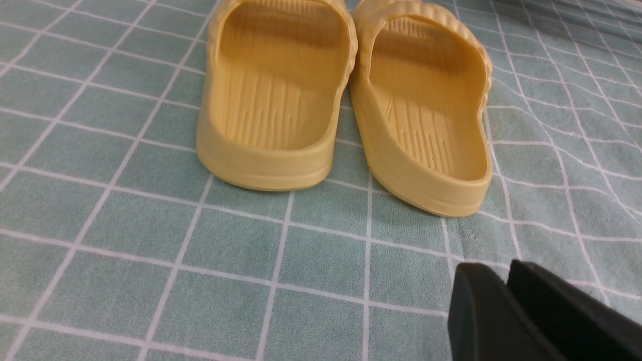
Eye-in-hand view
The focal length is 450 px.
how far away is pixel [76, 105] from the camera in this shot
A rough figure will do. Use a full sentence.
Pixel [76, 105] sits 27cm from the camera.
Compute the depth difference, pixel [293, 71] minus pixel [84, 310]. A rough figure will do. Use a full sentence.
Compared with pixel [84, 310], pixel [293, 71] is farther from the lens by 13cm.
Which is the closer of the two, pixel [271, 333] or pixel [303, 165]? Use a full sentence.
Of pixel [271, 333] and pixel [303, 165], the camera is closer to pixel [271, 333].
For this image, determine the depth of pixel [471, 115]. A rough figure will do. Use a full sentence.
The estimated depth of pixel [471, 115] from the camera is 32cm.
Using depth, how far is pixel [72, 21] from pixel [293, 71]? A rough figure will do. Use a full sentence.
The actual distance between pixel [72, 21] and pixel [293, 71] is close to 16cm.
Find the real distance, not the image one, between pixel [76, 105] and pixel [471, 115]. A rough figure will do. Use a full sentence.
Pixel [471, 115] lies at a distance from pixel [76, 105] of about 26cm.
